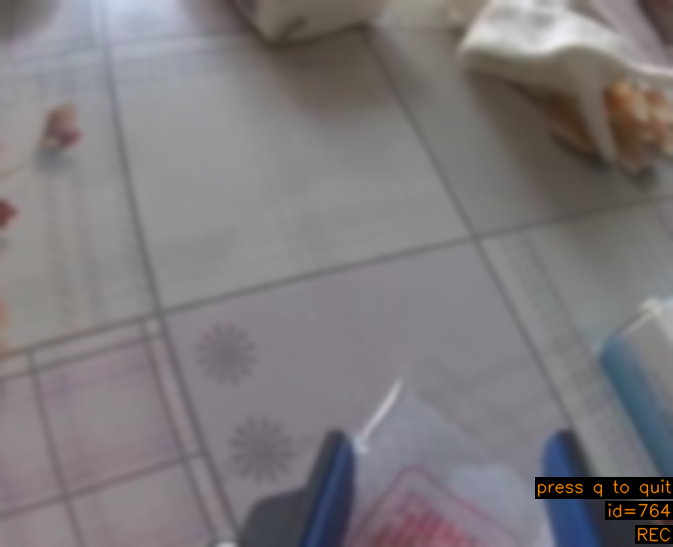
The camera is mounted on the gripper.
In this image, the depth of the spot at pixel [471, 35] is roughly 20.2 cm.
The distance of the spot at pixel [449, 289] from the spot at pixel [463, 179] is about 4.4 cm.
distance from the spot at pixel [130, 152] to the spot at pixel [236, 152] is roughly 3.1 cm
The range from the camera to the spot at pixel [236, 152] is 16.9 cm.
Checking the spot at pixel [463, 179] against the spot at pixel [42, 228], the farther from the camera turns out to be the spot at pixel [463, 179].
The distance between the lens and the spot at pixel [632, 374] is 15.5 cm.
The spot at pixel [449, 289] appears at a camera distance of 16.7 cm.
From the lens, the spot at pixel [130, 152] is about 15.9 cm away.
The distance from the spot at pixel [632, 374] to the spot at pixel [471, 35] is 13.4 cm.
